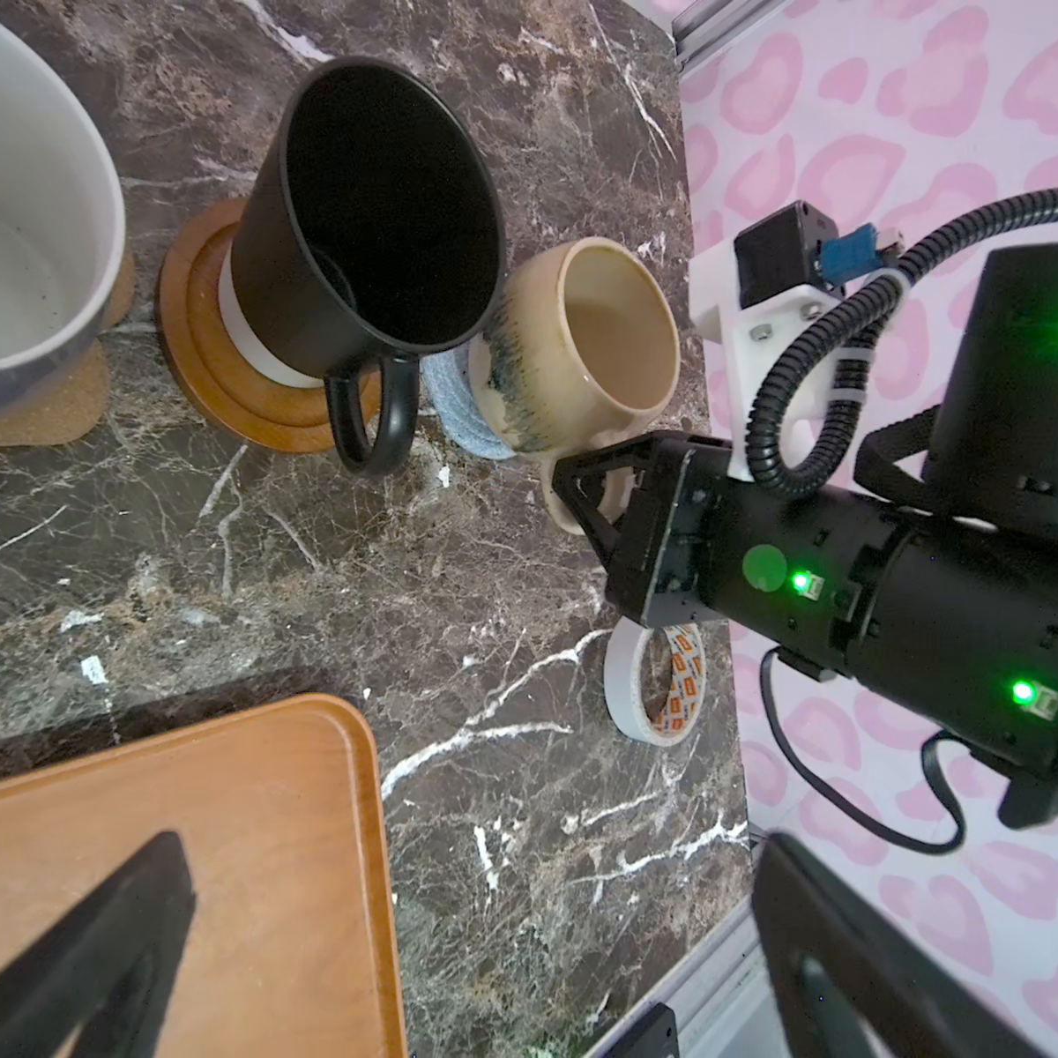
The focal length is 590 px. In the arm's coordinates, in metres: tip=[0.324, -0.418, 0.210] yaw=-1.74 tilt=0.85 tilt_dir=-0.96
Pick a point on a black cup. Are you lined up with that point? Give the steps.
Black cup: pixel (356, 152)
Where the gripper would land if lowered vertically: (161, 698)
Error right in the image ≈ 0.042 m
Error up in the image ≈ 0.196 m
Image right, in the arm's axes = (cos(yaw), sin(yaw)) = (cos(-1.74), sin(-1.74)) = (-0.168, -0.986)
Image up, in the arm's axes = (-sin(yaw), cos(yaw)) = (0.986, -0.168)
Move = error right · image right + error up · image up = 0.042 · (-0.168, -0.986) + 0.196 · (0.986, -0.168) = (0.186, -0.074) m
New position = tip + move = (0.324, -0.418) + (0.186, -0.074) = (0.510, -0.492) m
Length of the move = √(0.186² + (-0.074)²) = 0.200 m
Lined up (within 0.02 m)? 0.200 ≥ 0.02, so no
